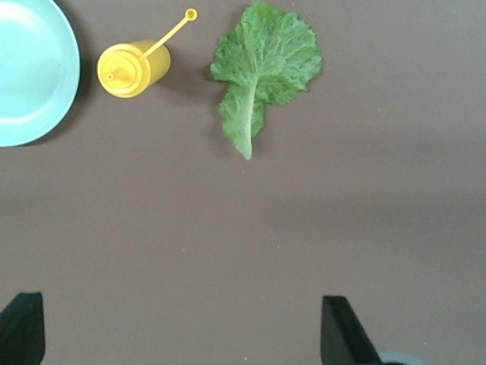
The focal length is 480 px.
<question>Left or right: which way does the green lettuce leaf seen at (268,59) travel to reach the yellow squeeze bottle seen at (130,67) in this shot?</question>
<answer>Left</answer>
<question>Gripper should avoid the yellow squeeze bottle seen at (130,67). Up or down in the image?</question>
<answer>Down</answer>
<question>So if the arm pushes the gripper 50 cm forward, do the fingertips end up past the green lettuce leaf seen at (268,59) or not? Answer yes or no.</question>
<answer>Yes</answer>
